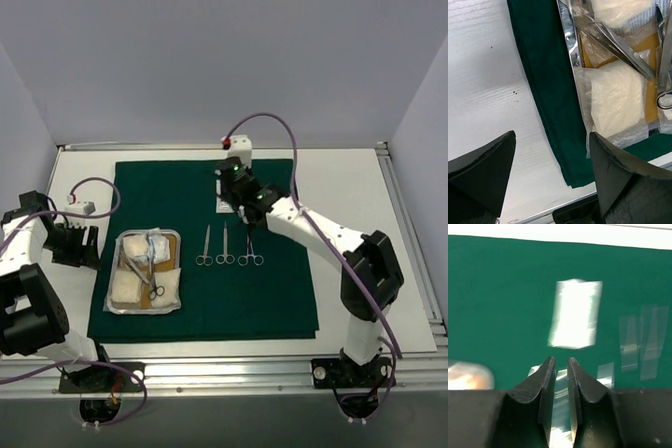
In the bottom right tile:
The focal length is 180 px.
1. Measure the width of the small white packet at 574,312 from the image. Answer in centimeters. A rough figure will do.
8
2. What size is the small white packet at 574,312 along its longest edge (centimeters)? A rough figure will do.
14
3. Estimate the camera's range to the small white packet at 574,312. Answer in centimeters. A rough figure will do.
35
